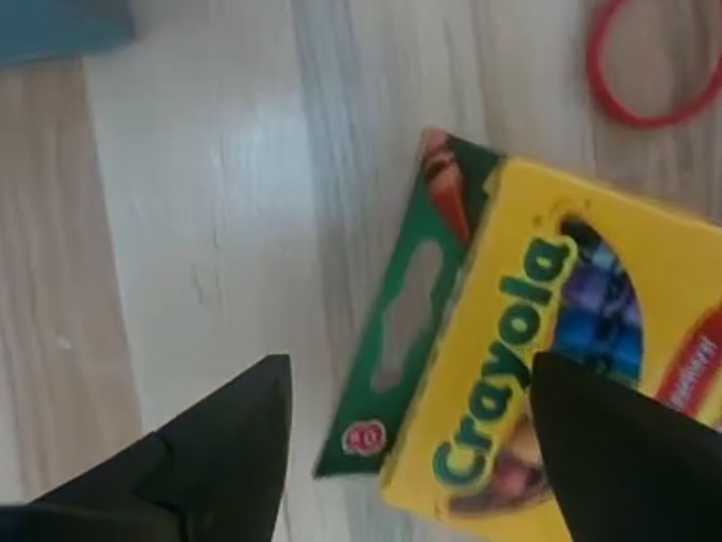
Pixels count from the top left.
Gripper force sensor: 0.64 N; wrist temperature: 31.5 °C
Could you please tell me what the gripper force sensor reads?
It reads 0.64 N.

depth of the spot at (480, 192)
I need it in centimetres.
Somewhere near 11.3 centimetres.

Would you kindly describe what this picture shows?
A yellow and green Crayola crayon box lies on a wood-patterned surface between two dark gripper fingers, with part of a red ring-shaped object and part of a blue object near the top edge.

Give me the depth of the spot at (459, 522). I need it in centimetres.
Approximately 11.8 centimetres.

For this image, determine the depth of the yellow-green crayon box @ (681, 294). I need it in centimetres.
Depth: 10.6 centimetres.

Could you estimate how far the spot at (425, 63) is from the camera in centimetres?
11.4 centimetres or so.

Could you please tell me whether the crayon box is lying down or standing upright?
The crayon box is lying down on the surface.

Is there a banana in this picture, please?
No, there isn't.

